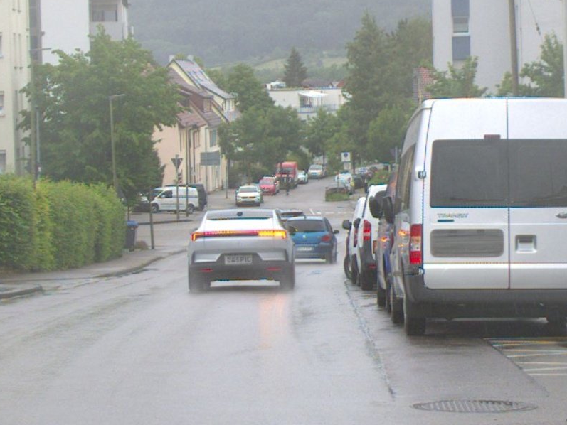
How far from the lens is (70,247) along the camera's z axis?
2678 inches

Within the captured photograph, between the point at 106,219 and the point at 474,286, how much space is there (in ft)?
172

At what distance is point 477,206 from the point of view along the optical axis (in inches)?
910

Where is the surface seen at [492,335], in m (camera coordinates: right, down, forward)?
(2.07, 1.20, 24.12)

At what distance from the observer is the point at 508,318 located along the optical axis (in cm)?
2390

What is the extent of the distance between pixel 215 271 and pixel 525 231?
21619 millimetres

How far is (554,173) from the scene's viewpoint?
23092mm

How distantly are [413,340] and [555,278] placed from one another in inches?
59.4

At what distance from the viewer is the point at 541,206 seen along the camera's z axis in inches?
908

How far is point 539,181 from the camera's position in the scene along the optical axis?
75.6 feet

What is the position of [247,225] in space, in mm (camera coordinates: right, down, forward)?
(-655, 241, 44325)

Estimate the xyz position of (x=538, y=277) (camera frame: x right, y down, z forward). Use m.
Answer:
(2.42, 0.61, 23.10)

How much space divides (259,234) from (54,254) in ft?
73.8

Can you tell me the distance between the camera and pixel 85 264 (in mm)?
71220

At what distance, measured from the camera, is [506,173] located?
23.2m

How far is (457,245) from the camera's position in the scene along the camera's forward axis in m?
22.9
